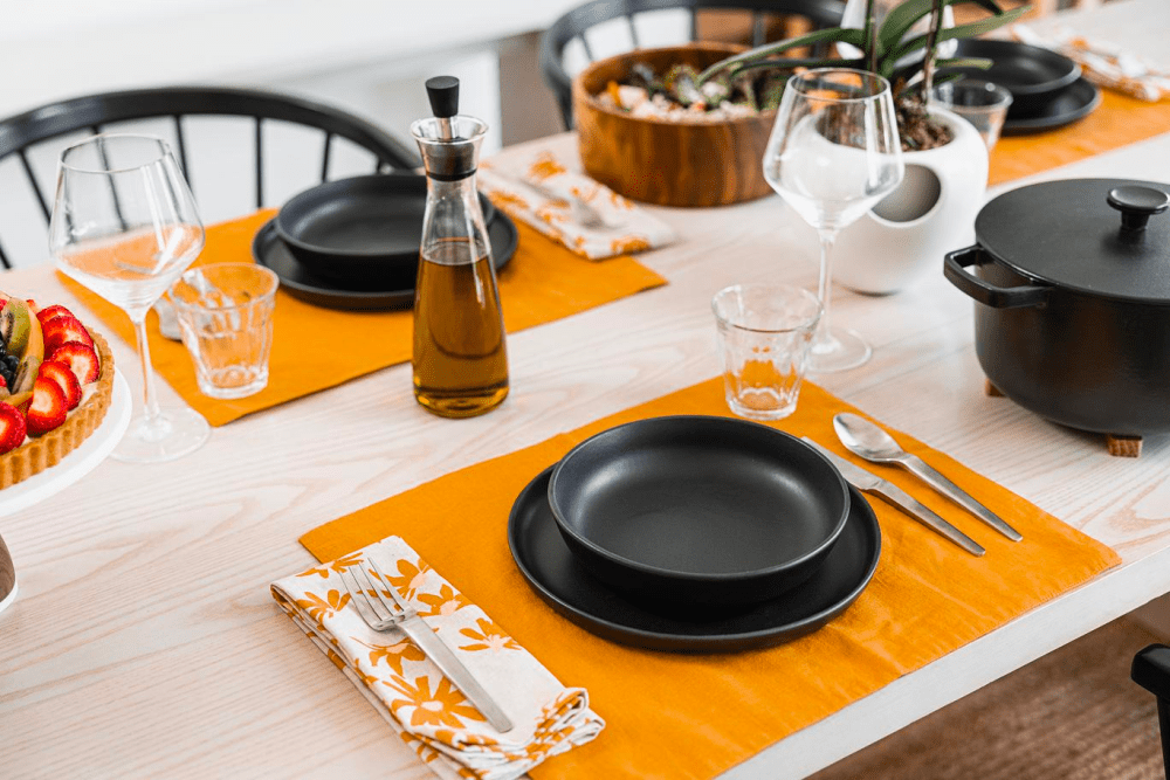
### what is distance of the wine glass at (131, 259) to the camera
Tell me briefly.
Around 1.43 meters.

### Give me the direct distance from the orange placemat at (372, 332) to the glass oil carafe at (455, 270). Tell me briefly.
Roughly 0.21 meters in a straight line.

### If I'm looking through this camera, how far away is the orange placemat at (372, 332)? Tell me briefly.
Approximately 1.66 meters.

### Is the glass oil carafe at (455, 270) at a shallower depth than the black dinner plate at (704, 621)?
No.

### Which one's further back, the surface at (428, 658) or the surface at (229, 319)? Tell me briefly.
The surface at (229, 319).

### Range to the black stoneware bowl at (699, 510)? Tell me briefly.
Roughly 1.37 meters from the viewpoint.

